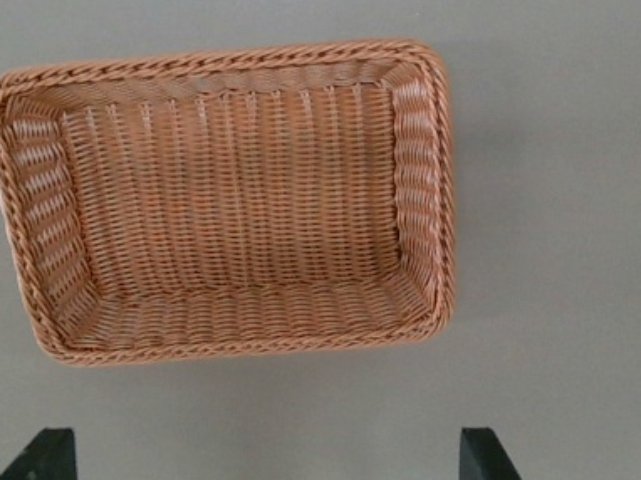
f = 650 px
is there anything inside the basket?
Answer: no, the basket is empty.
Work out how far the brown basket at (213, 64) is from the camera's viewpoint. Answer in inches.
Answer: about 18.1in
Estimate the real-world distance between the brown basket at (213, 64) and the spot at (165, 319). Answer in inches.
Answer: about 8.9in
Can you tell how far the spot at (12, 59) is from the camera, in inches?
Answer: about 19.9in
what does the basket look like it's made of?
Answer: woven wicker or rattan-like strands
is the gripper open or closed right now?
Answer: open
